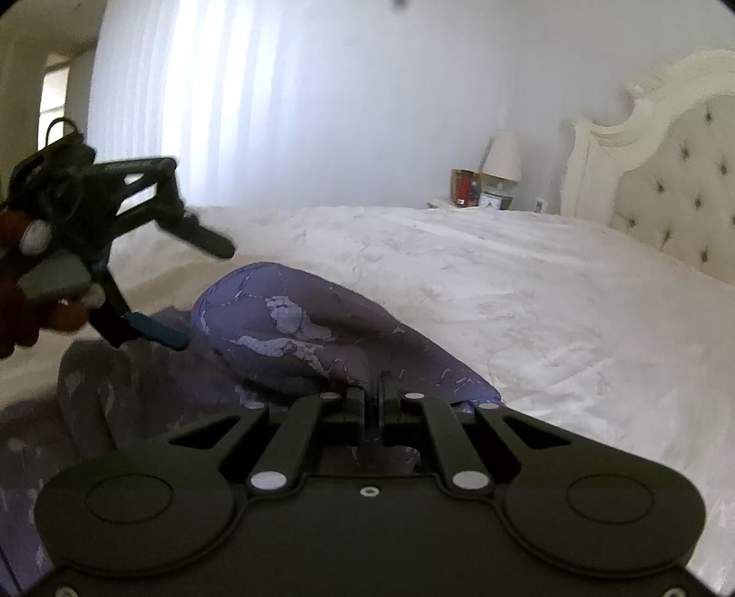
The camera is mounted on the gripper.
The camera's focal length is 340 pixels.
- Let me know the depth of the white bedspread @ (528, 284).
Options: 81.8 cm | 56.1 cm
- 56.1 cm
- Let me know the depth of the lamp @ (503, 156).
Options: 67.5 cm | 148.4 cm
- 148.4 cm
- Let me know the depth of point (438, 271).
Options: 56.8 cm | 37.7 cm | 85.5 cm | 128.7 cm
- 56.8 cm
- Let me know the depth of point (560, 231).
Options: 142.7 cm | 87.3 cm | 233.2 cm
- 87.3 cm
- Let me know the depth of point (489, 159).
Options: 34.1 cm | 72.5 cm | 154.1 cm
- 154.1 cm
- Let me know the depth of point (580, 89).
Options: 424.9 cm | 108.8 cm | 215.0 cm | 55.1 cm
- 108.8 cm
